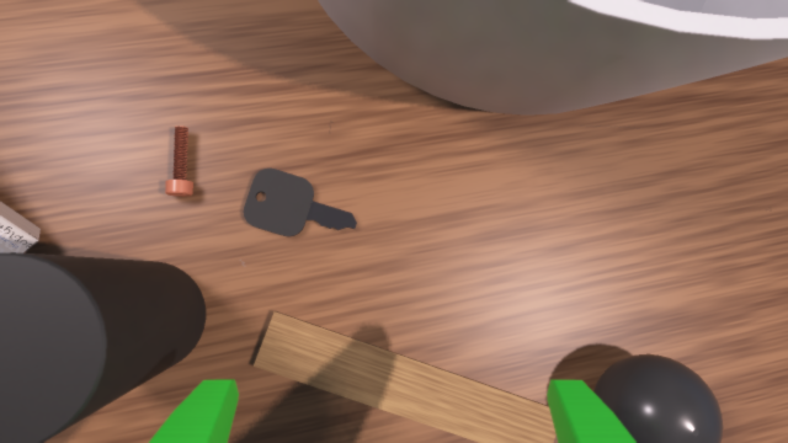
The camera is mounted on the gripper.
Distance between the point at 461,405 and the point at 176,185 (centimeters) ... 13.5 cm
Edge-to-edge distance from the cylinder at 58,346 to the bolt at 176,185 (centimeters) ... 2.5 cm
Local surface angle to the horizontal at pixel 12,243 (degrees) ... 35°
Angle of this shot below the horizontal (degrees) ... 81°
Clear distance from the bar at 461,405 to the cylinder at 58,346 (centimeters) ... 2.2 cm
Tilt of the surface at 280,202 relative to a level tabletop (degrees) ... 0°
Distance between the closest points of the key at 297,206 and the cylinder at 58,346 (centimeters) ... 2.9 cm
